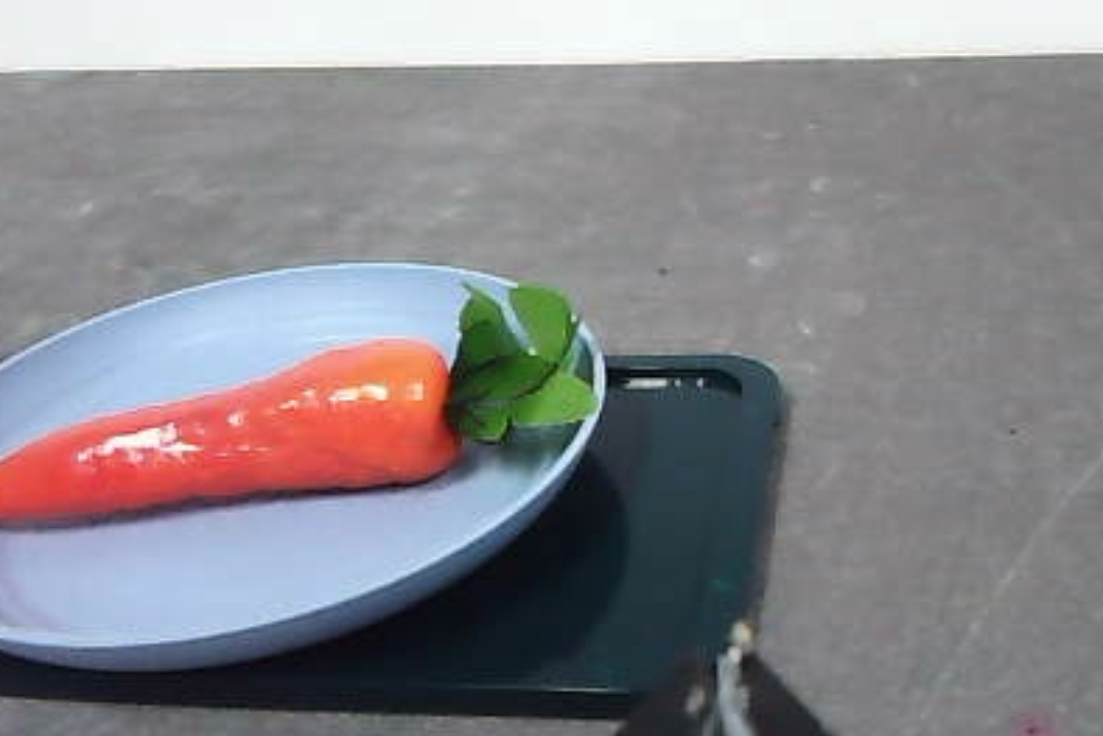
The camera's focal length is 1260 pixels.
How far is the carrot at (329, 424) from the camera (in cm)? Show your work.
Real span ≈ 16.1 cm
Edges: (31, 525), (575, 341)
Apparent span = √((575 − 31)² + (525 − 341)²) = 574 px
Depth = focal length × real span ÷ apparent span = 1260 × 16.1 ÷ 574 = 35.3 cm
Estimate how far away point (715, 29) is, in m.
0.734
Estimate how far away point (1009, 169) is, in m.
0.578
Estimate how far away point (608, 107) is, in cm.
68.6
